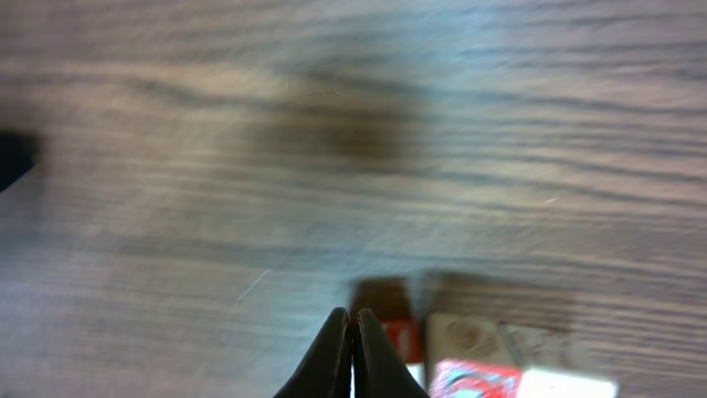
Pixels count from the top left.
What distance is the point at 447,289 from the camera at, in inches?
5.9 inches
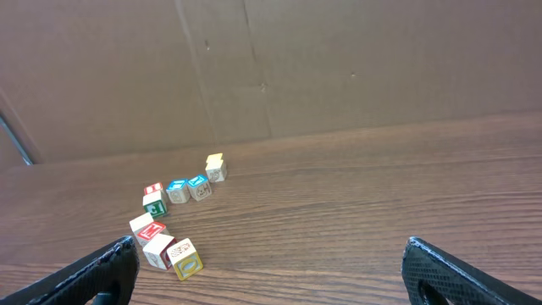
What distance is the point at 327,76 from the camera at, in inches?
22.2 inches
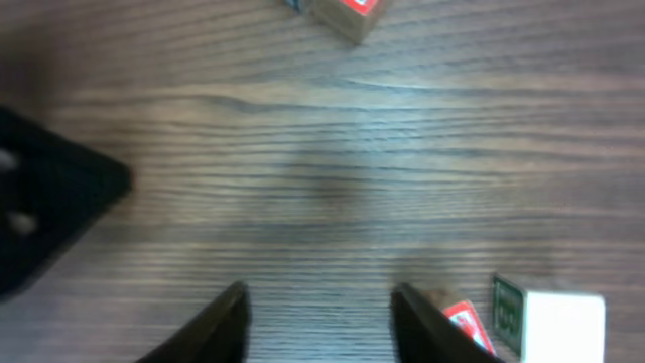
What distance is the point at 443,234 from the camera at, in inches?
6.5 inches
